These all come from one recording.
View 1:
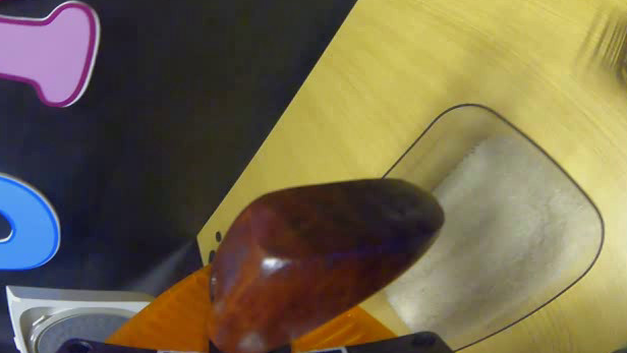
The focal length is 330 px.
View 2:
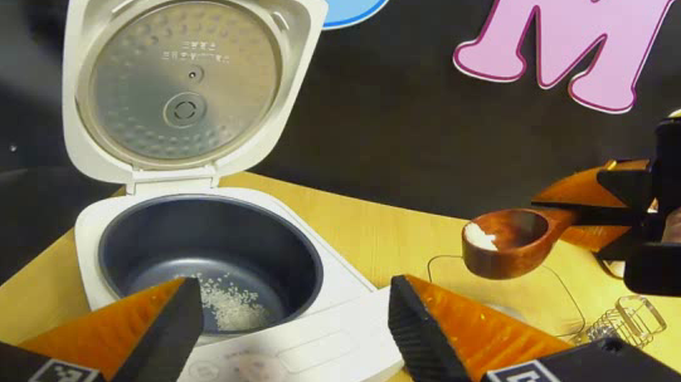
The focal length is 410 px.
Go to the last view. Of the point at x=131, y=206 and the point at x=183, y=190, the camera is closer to the point at x=131, y=206.
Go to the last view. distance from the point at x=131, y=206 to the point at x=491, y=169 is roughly 22.9 inches
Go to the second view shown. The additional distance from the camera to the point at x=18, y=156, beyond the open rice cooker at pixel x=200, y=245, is 5.6 inches.
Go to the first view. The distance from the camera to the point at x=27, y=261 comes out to 14.0 inches.
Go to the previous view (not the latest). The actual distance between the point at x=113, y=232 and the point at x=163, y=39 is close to 14.6 inches.
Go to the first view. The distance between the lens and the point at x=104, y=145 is 13.2 inches.
